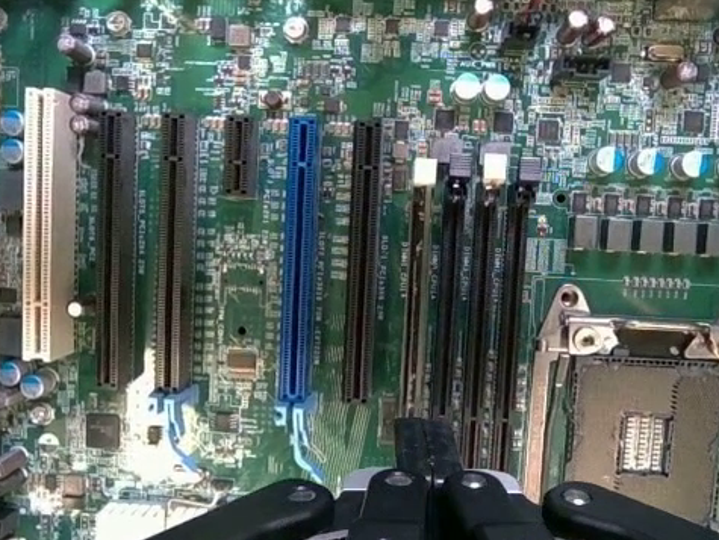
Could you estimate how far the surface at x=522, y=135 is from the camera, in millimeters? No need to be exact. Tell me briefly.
I'd say 192 mm.

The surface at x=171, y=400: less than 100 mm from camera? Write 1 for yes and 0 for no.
0

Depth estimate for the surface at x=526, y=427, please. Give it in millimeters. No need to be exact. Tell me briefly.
Roughly 197 mm from the viewpoint.

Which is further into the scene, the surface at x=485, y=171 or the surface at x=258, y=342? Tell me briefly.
The surface at x=258, y=342, by depth.

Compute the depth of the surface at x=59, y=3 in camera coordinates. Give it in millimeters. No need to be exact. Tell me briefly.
198 mm from the camera.

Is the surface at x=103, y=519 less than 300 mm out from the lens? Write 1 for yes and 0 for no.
1

